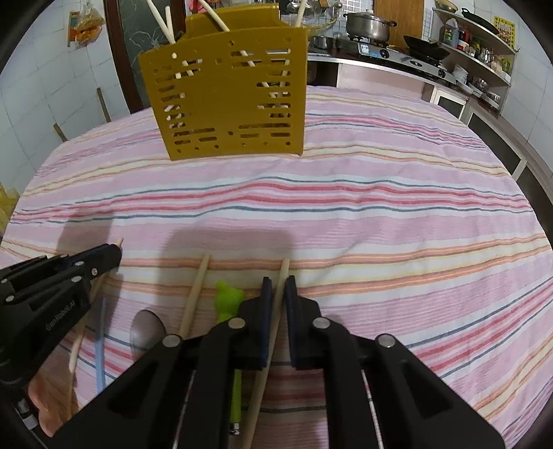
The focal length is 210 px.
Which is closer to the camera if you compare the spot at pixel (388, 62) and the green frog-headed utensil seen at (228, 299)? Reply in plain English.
Looks like the green frog-headed utensil seen at (228, 299).
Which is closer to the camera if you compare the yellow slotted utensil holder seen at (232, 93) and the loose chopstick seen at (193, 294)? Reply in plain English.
Looks like the loose chopstick.
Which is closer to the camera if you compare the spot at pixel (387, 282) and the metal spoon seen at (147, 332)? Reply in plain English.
Looks like the metal spoon seen at (147, 332).
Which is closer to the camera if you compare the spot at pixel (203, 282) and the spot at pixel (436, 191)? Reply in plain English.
Looks like the spot at pixel (203, 282).
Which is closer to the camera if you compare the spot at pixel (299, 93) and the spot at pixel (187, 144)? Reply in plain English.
Looks like the spot at pixel (299, 93).
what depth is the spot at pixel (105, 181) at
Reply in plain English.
Roughly 202 mm from the viewpoint.
